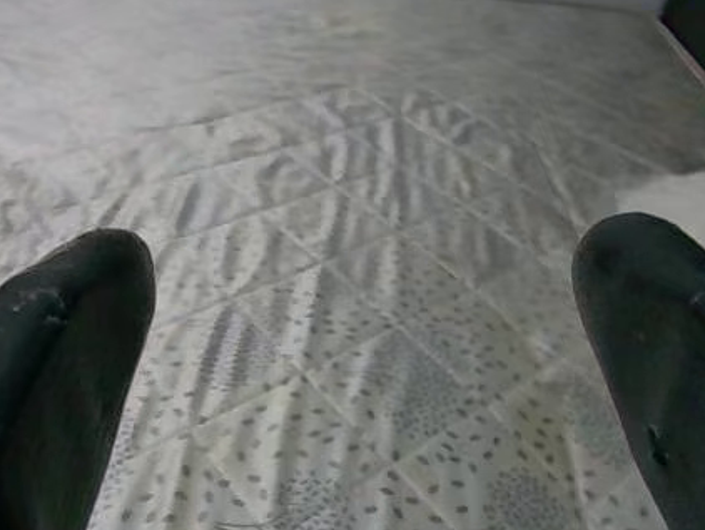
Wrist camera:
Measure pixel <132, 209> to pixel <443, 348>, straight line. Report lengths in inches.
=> About 13 in, straight-line.
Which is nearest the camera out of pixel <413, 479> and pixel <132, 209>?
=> Pixel <413, 479> sits closer.
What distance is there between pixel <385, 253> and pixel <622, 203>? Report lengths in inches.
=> Best guess: 9 in.
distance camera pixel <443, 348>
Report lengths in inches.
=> The camera is 23 in from pixel <443, 348>.
